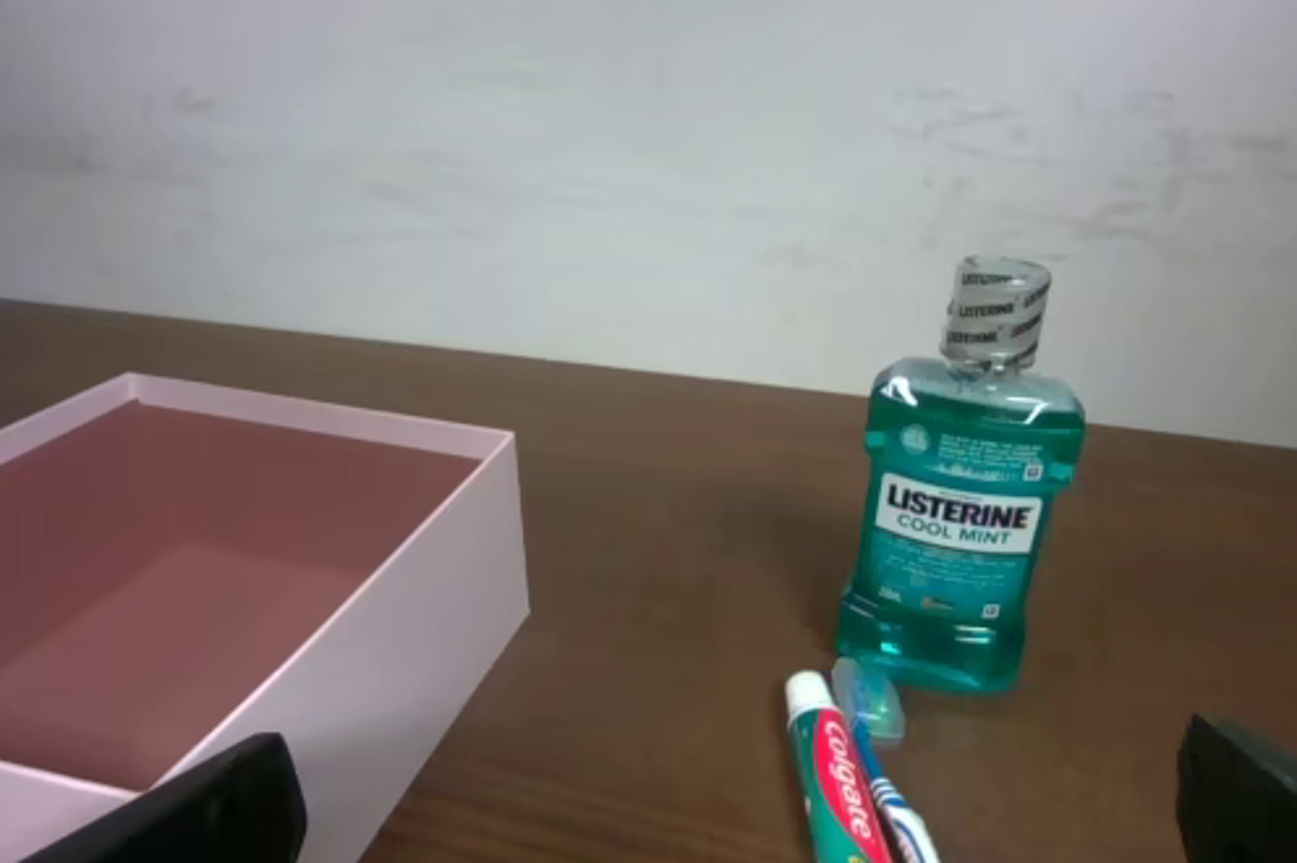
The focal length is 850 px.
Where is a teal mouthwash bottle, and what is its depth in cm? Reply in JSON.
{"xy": [979, 422], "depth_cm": 29.7}
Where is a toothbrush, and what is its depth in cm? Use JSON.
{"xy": [903, 819], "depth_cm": 28.0}
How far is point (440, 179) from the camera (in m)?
0.61
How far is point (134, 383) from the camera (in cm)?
37.9
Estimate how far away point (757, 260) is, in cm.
59.5
